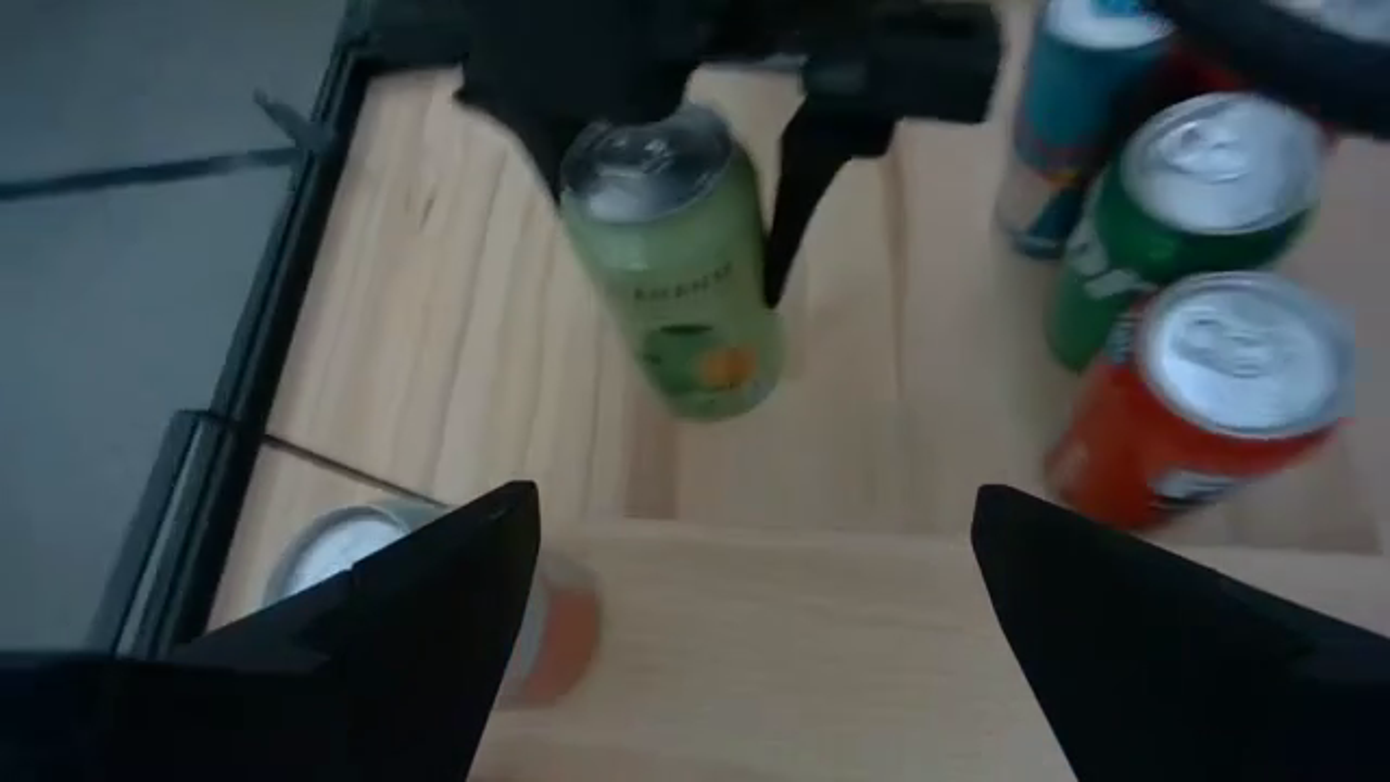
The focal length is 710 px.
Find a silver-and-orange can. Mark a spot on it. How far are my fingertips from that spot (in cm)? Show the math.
Where the fingertips would meet: at (765, 520), depth ≈ 11.0 cm
Silver-and-orange can: at (1212, 400), depth ≈ 20.7 cm
Forward = object depth - fingertip depth = 20.7 - 11.0 = 9.7 cm
Right of the fingertips ≈ 14.2 cm
Down from the fingertips ≈ -1.8 cm
Distance = √(forward² + right² + down²) = √(9.7² + 14.2² + (-1.8)²) = 17.3 cm
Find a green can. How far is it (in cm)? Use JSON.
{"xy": [659, 181], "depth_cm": 21.7}
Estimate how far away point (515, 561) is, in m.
0.096
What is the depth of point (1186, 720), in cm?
6.8
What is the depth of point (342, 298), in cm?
46.7
